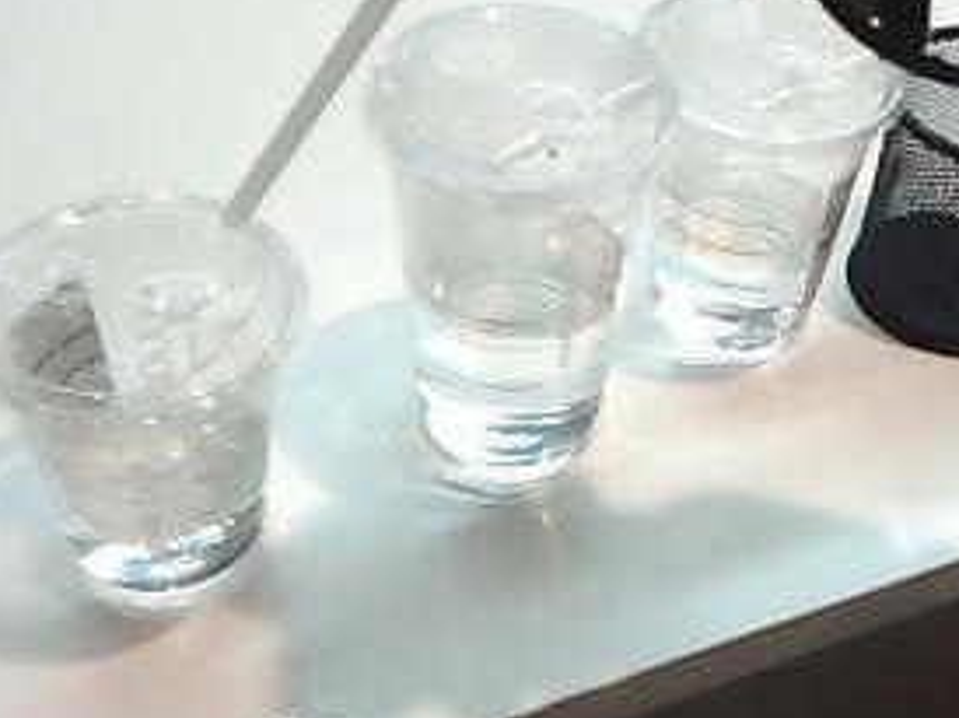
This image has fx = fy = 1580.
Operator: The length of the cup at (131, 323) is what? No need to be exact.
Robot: Roughly 0.12 m.
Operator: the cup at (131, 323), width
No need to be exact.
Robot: roughly 0.09 m
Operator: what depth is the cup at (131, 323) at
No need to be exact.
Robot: It's 0.46 m away.
